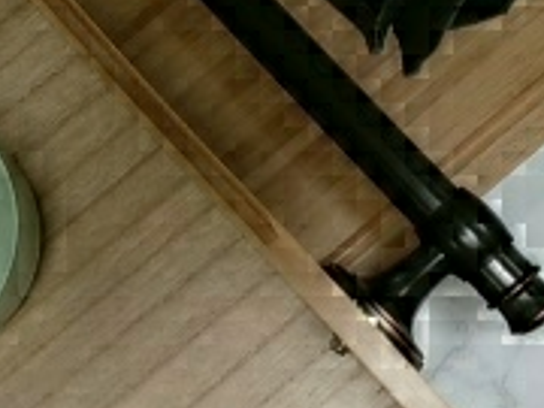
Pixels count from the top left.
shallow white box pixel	no shallow white box visible
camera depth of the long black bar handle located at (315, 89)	37 centimeters
